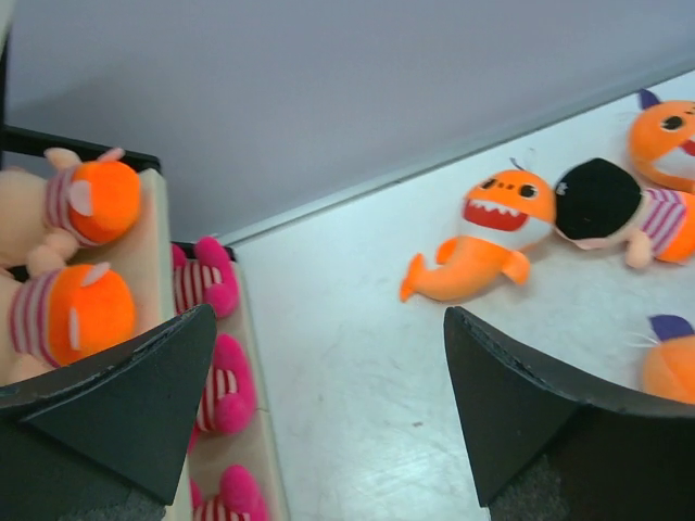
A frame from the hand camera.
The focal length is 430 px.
Measure how far pixel 544,367 and the doll located at 619,212 are from each other. Answer in m. (Use "N/A" if it's out of view.)
Answer:
0.504 meters
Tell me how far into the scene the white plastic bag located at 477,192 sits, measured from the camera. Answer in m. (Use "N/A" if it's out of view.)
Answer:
N/A
